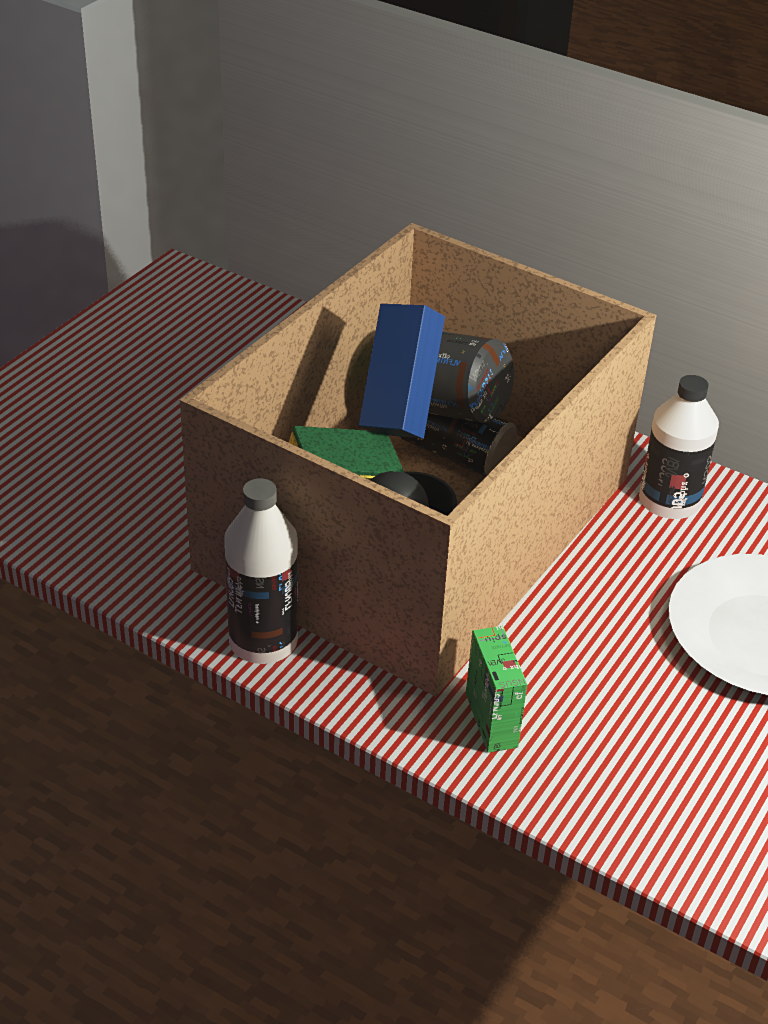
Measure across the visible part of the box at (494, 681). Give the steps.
Real span ≈ 11.4 cm
Edges: (486, 628), (506, 749)
Span in pixels = √((506 − 486)² + (749 − 628)²) = 123 px
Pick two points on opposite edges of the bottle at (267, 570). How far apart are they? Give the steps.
Real span ≈ 6.5 cm
Edges: (226, 571), (296, 570)
Span in pixels = √((296 − 226)² + (571 − 570)²) = 70 px
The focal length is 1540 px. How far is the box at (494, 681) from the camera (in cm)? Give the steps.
Distance from the camera = focal length × real span ÷ span in pixels = 1540 × 11.4 ÷ 123 = 142.7 cm
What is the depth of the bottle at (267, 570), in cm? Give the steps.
Distance from the camera = focal length × real span ÷ span in pixels = 1540 × 6.5 ÷ 70 = 143.0 cm
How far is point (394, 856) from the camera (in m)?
2.403
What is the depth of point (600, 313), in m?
1.610
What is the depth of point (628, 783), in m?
1.402
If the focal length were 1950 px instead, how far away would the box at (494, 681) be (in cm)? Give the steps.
Distance from the camera = focal length × real span ÷ span in pixels = 1950 × 11.4 ÷ 123 = 180.7 cm
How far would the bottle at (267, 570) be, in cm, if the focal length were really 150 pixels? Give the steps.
Distance from the camera = focal length × real span ÷ span in pixels = 150 × 6.5 ÷ 70 = 13.9 cm
